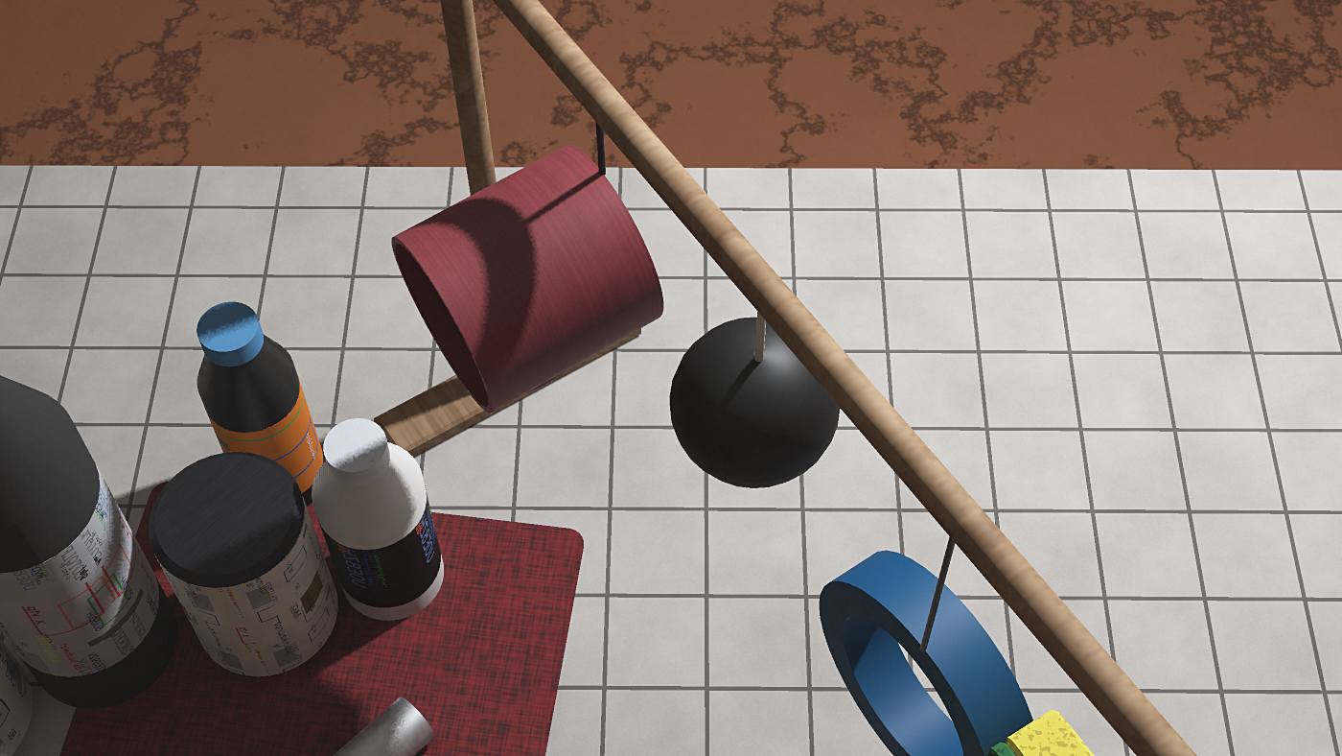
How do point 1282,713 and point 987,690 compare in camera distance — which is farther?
point 1282,713

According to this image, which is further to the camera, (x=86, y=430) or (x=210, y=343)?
(x=86, y=430)

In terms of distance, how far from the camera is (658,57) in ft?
7.115

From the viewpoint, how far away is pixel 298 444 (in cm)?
92.4

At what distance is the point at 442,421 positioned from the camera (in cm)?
98.6

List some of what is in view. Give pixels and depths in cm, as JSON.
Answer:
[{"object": "mug", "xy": [529, 276], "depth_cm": 69.4}, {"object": "bottle", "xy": [255, 393], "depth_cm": 87.7}]

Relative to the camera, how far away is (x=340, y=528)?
0.853 metres

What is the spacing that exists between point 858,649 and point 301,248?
1.613ft

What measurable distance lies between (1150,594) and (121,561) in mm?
528

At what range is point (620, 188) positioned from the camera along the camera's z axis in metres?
1.095

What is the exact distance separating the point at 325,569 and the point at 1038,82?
146.6 centimetres

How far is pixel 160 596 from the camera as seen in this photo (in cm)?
89.8

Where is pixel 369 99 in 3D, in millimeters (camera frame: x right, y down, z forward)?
(-366, -338, 2132)

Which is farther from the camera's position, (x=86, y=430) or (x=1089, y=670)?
(x=86, y=430)

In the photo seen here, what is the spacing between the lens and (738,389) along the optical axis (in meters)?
0.655

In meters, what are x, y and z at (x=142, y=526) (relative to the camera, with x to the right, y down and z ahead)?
(-0.289, 0.081, 0.962)

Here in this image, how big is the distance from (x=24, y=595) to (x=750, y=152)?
1.392 metres

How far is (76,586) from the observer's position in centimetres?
80.8
